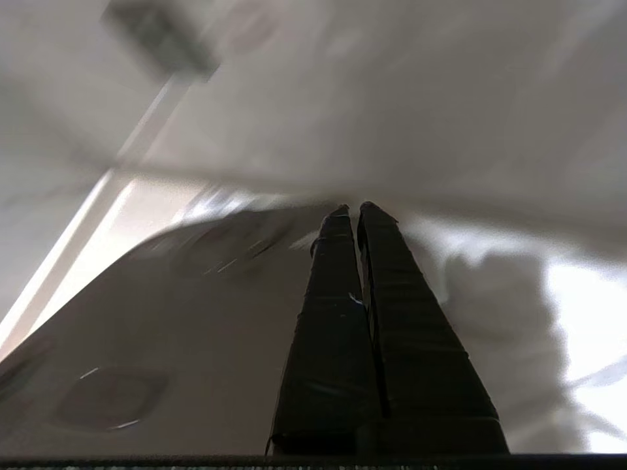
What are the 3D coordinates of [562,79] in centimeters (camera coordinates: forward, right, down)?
(27.9, 16.9, -10.6)

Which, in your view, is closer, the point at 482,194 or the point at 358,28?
the point at 358,28

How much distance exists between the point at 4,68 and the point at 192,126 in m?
0.333

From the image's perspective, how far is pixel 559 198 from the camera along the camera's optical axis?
0.387 m

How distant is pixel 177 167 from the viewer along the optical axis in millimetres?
724

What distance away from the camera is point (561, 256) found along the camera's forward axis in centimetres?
41.8

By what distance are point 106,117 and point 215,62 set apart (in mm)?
326

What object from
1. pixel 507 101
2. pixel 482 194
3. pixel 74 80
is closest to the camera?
pixel 507 101

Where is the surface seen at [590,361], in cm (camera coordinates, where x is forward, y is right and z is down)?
(36.5, 24.8, 11.3)

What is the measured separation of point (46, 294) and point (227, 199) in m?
0.400

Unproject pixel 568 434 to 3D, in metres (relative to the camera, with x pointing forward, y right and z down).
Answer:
(0.350, 0.219, 0.171)

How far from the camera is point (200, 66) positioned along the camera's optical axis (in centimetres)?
44.4

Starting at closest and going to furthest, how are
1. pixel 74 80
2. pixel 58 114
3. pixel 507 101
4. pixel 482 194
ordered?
pixel 507 101, pixel 482 194, pixel 74 80, pixel 58 114

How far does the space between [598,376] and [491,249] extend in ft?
0.504

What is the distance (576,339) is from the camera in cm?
37.8

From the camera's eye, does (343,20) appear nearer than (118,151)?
Yes

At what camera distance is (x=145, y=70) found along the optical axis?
1.633ft

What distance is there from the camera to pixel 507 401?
0.382 meters

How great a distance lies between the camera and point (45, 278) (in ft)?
2.535

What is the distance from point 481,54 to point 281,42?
0.547 feet

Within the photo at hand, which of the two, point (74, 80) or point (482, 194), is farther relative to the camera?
point (74, 80)

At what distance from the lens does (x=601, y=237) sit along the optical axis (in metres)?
0.404

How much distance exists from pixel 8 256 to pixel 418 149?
71.0 centimetres
